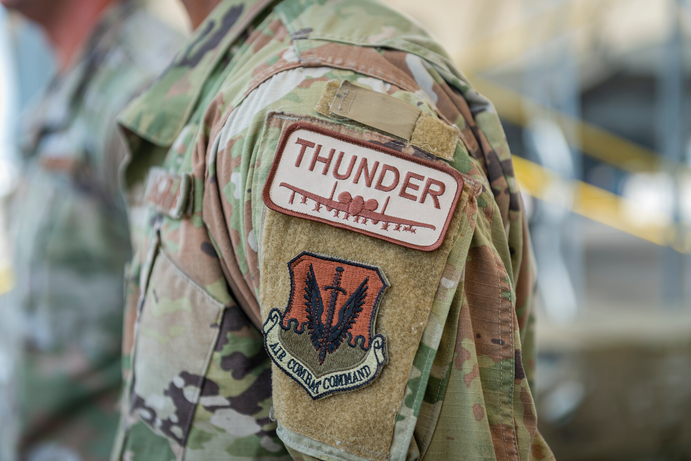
The direct distance between the tan velcro strip at (388, 117) and the air combat command patch at (328, 324) works out to 11.9 cm.
From the look of it, the air combat command patch at (328, 324) is 41.0 cm from the camera.
A string stretched from the spot at pixel (160, 319) to the spot at pixel (303, 12) would measure 21.9 cm.
Straight-line distance, the spot at pixel (385, 388) to the spot at pixel (276, 294): 7.8 cm.
Measured from the camera, the closer of the spot at pixel (160, 319) and the spot at pixel (276, 294) is the spot at pixel (276, 294).
